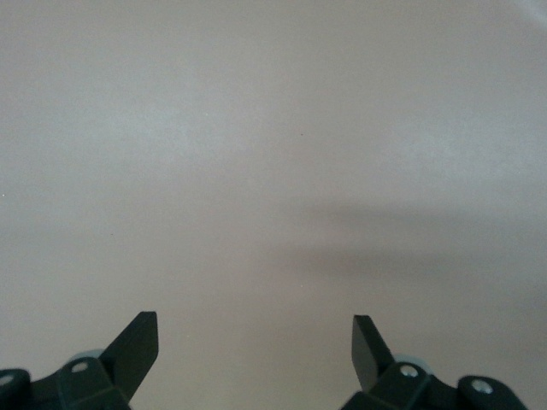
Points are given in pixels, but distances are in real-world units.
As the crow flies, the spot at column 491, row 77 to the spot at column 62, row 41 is 73 centimetres.
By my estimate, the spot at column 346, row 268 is 61 centimetres from the camera.
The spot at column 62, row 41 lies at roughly 55 centimetres from the camera.
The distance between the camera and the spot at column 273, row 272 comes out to 60 centimetres.
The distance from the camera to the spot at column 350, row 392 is 64 centimetres.
